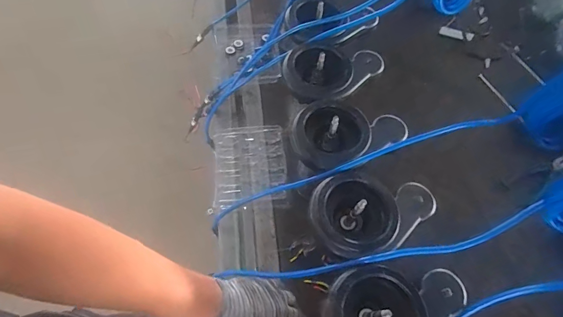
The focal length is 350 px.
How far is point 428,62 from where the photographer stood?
2.848ft

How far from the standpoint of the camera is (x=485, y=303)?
40.4 cm

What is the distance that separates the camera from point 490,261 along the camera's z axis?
2.084 ft

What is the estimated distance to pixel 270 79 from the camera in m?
0.783

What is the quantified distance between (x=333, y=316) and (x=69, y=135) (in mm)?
2173

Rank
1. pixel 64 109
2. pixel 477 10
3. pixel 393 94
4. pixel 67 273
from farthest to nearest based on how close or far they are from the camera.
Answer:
1. pixel 64 109
2. pixel 477 10
3. pixel 393 94
4. pixel 67 273

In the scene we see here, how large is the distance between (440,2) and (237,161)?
0.423 metres

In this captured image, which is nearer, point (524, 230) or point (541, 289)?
point (541, 289)

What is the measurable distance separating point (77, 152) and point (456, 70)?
83.94 inches

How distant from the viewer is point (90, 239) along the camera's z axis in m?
0.358

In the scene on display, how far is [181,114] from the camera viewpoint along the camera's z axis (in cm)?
223.6

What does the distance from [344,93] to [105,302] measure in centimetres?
43.2

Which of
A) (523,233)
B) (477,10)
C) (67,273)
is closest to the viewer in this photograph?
(67,273)

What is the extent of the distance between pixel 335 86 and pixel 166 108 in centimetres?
191.6

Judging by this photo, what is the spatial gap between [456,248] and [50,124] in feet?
7.516

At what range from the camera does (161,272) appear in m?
0.406

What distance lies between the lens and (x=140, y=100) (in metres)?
2.252

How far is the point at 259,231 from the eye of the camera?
0.628m

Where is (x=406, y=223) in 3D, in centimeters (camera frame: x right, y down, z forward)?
(16.5, 8.5, 46.5)

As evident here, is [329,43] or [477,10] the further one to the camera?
[477,10]

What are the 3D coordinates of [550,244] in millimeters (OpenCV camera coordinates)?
(451, 144, 591)

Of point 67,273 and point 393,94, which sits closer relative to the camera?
point 67,273

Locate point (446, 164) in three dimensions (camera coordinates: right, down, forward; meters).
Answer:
(0.324, 0.012, 0.695)
